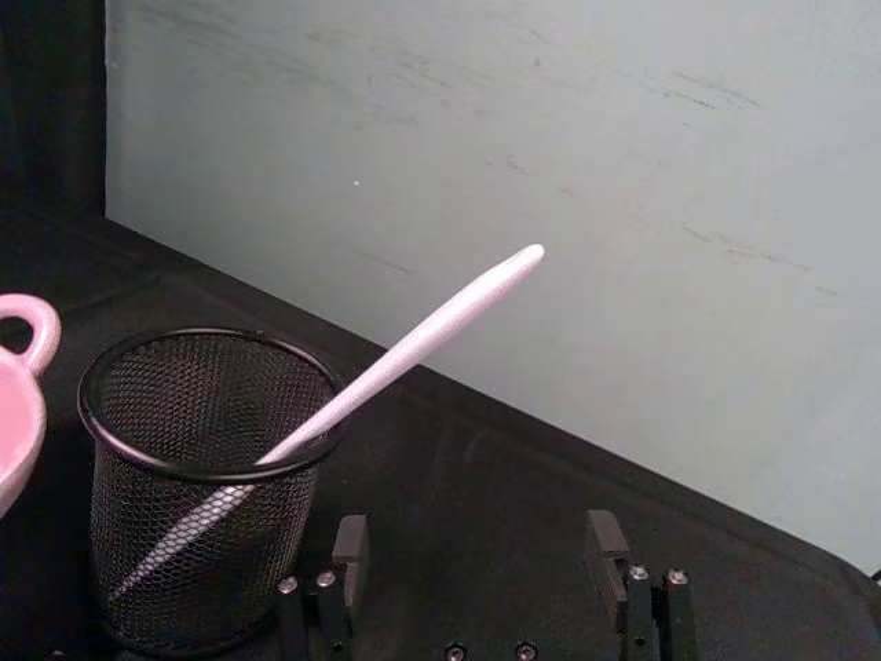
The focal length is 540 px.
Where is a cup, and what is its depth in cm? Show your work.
Position in the image: (263, 552)
Edges: (91, 501), (315, 481)
Size in pixels = √((315 - 91)² + (501 - 481)²) = 225 px
True size ≈ 7.5 cm
Depth = focal length · true size / size in pixels = 540 · 7.5 / 225 = 18.0 cm
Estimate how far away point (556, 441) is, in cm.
40.9
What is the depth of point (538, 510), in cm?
34.0
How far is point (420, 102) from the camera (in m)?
0.68
